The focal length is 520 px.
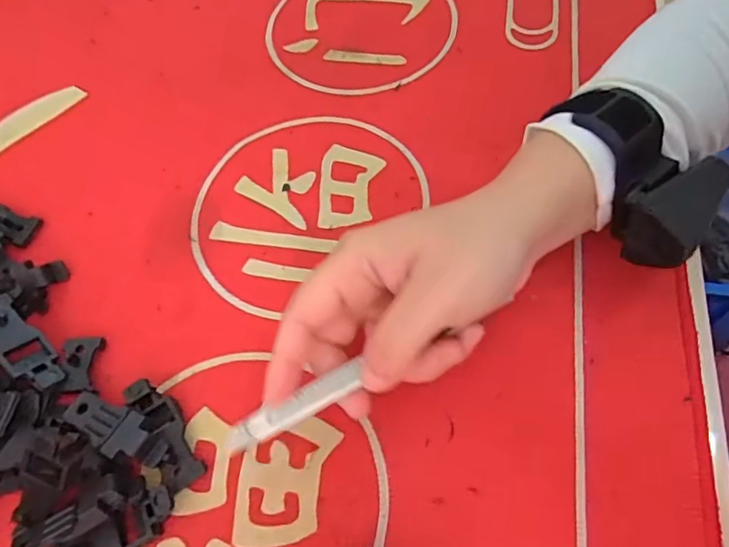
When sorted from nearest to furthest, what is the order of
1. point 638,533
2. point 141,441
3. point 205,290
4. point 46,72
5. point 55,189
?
point 638,533 → point 141,441 → point 205,290 → point 55,189 → point 46,72

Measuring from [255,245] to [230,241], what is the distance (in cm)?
1.5

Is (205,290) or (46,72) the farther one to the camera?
(46,72)

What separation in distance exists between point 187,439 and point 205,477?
0.070 ft

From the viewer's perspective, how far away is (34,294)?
0.31 meters

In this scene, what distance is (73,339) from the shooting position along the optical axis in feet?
0.96

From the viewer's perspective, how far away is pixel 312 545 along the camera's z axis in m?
0.23

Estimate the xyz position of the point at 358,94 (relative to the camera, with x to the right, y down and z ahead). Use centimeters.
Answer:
(-0.3, -12.3, 36.1)

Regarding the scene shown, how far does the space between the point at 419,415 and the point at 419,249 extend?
0.09 m

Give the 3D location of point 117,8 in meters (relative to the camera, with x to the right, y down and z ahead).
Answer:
(-0.193, -0.209, 0.435)

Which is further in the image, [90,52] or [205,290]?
[90,52]

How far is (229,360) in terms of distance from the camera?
280 mm

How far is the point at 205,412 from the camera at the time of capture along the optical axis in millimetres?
268

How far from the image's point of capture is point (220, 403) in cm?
27.0

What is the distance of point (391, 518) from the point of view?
231 mm

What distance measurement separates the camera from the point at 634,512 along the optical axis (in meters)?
0.22

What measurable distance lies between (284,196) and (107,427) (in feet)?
0.51

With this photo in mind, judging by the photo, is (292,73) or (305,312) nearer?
(305,312)

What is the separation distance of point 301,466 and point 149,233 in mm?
168

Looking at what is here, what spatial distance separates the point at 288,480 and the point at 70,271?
0.18 m

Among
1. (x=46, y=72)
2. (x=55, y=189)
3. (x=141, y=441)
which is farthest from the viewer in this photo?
(x=46, y=72)

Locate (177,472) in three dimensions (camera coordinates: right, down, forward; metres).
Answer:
(-0.084, 0.091, 0.250)

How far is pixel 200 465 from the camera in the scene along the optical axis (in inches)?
9.90
